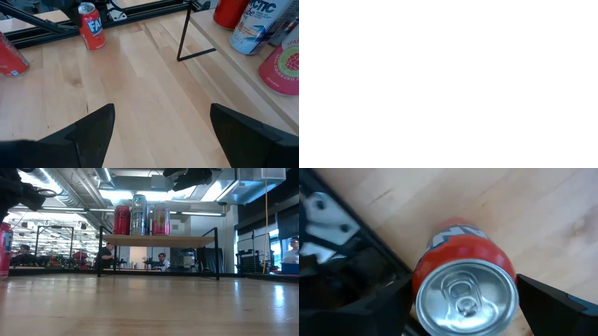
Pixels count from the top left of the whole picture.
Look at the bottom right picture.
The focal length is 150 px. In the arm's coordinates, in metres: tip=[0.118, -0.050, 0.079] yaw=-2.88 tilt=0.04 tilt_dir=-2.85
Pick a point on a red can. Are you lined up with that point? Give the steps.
Red can: pixel (465, 289)
Where the gripper would land: (463, 279)
Error right in the image: about -0.003 m
Error up in the image: about 0.006 m, ignoring height (the point only appears below the landing spot because of the viewpoint)
Image right, in the arm's axes = (cos(yaw), sin(yaw)) = (cos(-2.88), sin(-2.88)) = (-0.966, -0.259)
Image up, in the arm's axes = (-sin(yaw), cos(yaw)) = (0.259, -0.966)
Move = error right * image right + error up * image up = -0.003 * (-0.966, -0.259) + 0.006 * (0.259, -0.966) = (0.004, -0.005) m
Goal = tip + move = (0.118, -0.050) + (0.004, -0.005) = (0.122, -0.055) m
Distance to move = sqrt(0.004^2 + (-0.005)^2) = 0.006 m
Lined up (within 0.02 m)? 0.006 < 0.02, so yes
